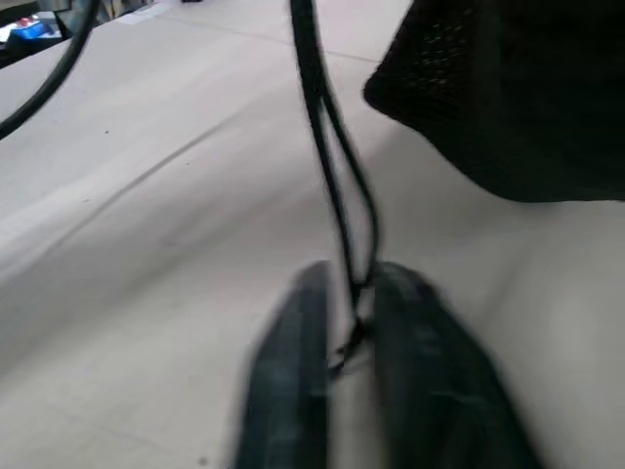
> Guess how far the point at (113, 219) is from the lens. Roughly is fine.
7 inches
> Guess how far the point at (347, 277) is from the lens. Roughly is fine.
4 inches
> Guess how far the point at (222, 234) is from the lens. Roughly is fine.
6 inches
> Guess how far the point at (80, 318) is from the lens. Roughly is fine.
5 inches
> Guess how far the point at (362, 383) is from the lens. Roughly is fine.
3 inches
